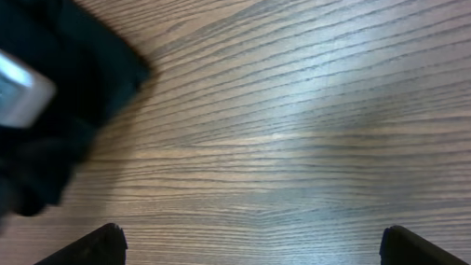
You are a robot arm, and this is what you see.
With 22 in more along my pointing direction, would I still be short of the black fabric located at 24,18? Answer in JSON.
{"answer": false}
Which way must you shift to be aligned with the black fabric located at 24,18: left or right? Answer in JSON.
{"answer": "left"}
